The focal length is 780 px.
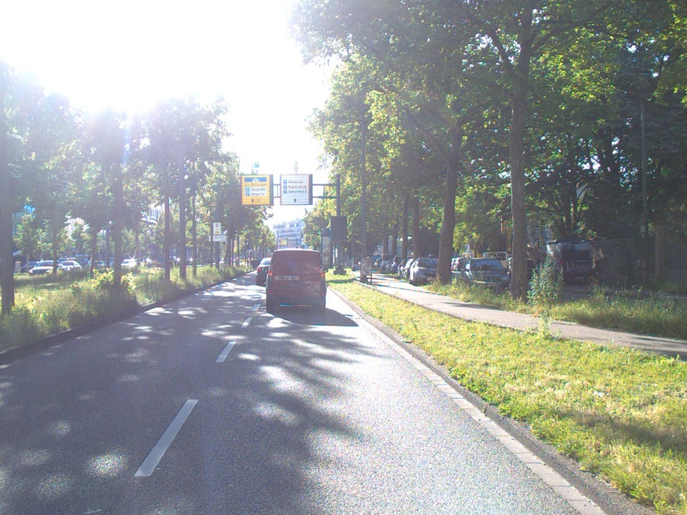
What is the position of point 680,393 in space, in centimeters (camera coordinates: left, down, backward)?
(-332, 128, -781)

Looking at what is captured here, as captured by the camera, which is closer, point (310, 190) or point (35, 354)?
point (35, 354)

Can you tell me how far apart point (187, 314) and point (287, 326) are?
4824 millimetres

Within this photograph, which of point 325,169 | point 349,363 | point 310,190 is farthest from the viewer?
point 325,169

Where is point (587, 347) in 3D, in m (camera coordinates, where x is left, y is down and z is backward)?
(-3.37, 1.19, -10.94)

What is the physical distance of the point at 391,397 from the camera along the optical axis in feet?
28.6

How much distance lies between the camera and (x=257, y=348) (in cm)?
1331

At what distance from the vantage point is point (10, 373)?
1008cm

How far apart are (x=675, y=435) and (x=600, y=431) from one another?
549mm

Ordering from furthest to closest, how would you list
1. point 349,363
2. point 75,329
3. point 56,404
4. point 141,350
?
point 75,329 > point 141,350 > point 349,363 > point 56,404

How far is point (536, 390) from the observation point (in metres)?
8.17

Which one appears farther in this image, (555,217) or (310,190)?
(555,217)

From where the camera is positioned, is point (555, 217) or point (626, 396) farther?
point (555, 217)

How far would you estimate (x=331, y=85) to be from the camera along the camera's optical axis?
34.0m

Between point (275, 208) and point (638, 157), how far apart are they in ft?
98.0

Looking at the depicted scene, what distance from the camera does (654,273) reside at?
39.6 meters

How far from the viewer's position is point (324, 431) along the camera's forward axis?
277 inches

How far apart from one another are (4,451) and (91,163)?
1831 centimetres

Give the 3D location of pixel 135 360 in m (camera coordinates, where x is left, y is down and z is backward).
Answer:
(3.16, 1.48, -11.64)

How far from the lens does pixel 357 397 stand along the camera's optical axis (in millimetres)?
8698

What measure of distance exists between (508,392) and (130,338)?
9.09m

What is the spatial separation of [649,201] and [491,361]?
4060 centimetres

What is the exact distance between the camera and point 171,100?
84.6 feet
